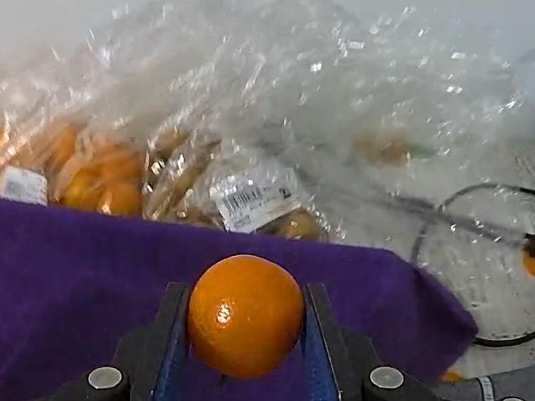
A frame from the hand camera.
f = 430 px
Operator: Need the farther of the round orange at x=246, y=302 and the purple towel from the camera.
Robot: The purple towel
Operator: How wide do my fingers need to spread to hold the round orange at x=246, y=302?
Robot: About 2.9 cm
